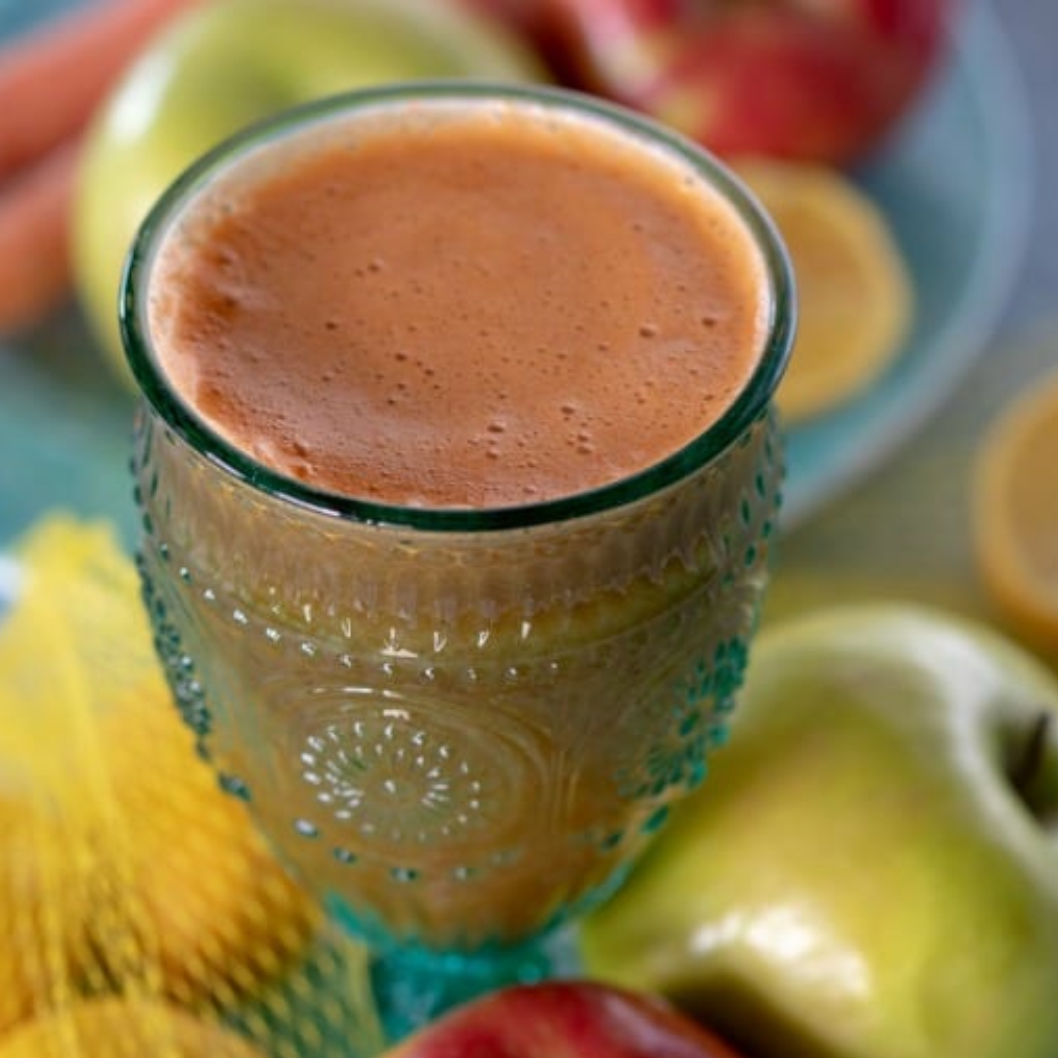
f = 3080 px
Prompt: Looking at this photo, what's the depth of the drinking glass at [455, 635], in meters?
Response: roughly 0.371m

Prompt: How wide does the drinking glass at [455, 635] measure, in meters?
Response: roughly 0.075m

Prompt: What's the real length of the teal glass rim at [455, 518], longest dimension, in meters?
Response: roughly 0.082m

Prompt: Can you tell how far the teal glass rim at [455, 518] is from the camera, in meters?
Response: roughly 0.354m

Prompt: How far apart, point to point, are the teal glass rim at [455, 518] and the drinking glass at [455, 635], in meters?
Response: roughly 0.022m

